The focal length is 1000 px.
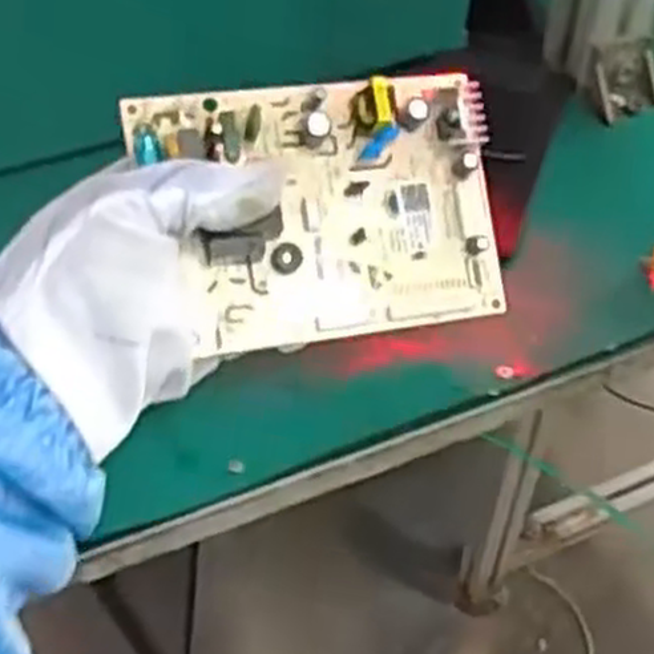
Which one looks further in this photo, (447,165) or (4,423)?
(447,165)

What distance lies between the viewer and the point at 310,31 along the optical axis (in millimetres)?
677

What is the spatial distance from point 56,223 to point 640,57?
13.77 inches

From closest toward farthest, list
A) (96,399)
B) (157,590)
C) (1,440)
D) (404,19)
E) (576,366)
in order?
(1,440) → (96,399) → (576,366) → (404,19) → (157,590)

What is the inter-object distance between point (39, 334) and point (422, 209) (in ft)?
0.53

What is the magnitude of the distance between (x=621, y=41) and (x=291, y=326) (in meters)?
0.28

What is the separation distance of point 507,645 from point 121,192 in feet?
3.04

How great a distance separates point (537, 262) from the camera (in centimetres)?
48.5

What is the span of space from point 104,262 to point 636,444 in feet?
3.93

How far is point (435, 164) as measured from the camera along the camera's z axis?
1.369 ft

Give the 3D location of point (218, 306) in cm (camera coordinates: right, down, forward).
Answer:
(-4.1, -0.7, 39.0)

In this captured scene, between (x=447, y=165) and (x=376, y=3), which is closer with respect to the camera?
(x=447, y=165)

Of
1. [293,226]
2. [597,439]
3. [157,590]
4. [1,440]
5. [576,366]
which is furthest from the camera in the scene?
[597,439]

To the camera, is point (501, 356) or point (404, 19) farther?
point (404, 19)

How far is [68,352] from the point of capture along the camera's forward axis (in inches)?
13.29

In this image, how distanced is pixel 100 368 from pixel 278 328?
7.6 centimetres

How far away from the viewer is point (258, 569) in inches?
56.21

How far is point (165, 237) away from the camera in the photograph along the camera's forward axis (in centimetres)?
35.1

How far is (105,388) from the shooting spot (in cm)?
34.7

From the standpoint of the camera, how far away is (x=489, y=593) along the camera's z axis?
1091mm

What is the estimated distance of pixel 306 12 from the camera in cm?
68.0

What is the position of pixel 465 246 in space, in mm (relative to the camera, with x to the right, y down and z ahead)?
(57, -33, 414)

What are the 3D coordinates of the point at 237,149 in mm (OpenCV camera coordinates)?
(-32, -64, 379)
